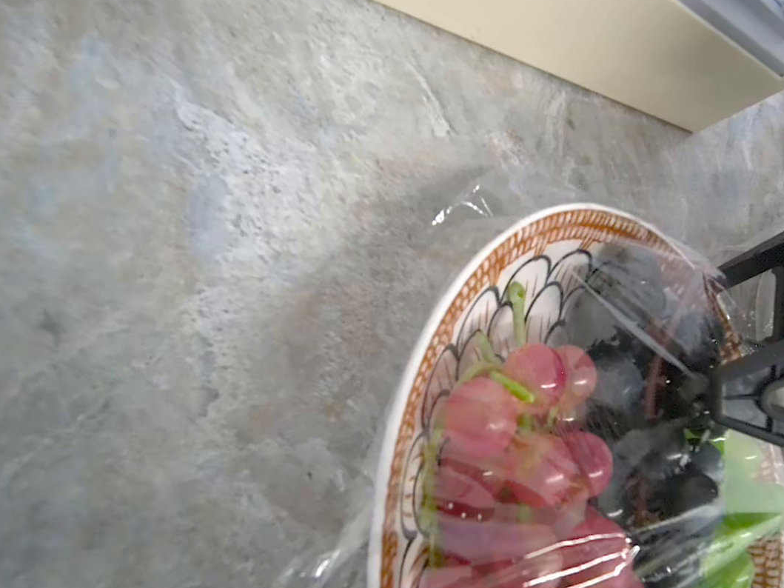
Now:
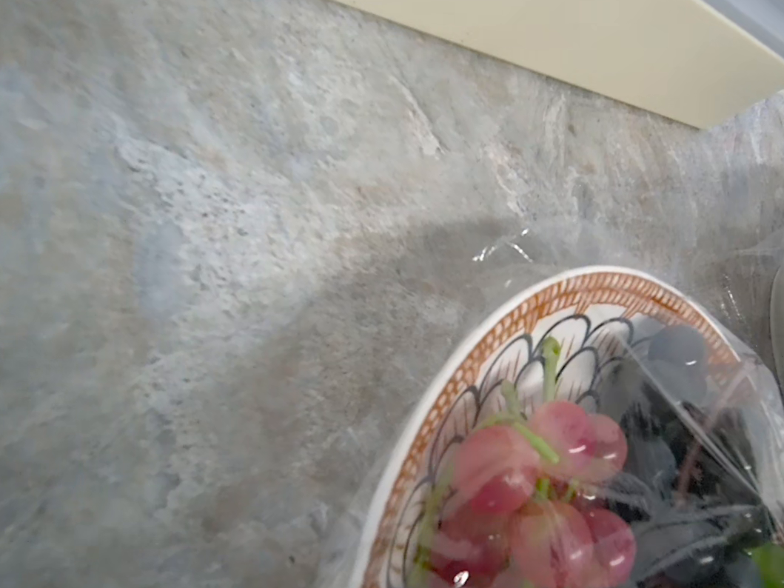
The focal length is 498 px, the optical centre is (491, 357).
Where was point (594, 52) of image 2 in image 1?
[592, 53]
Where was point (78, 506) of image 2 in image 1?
[136, 405]
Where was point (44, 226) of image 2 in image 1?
[115, 170]
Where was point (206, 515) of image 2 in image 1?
[239, 428]
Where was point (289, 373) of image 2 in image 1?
[312, 315]
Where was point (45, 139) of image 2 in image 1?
[118, 98]
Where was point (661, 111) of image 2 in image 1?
[655, 112]
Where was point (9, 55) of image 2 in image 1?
[92, 25]
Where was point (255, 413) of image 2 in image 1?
[282, 346]
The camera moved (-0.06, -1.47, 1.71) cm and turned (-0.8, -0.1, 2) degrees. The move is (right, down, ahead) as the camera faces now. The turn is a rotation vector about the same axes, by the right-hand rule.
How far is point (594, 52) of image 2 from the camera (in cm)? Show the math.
Match in image 1: (592, 53)
Lens distortion: small, but non-square pixels can throw off triangulation
Depth ≈ 19.1 cm
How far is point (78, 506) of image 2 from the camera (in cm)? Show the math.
Match in image 1: (136, 405)
Lens distortion: small, but non-square pixels can throw off triangulation
Depth ≈ 9.2 cm
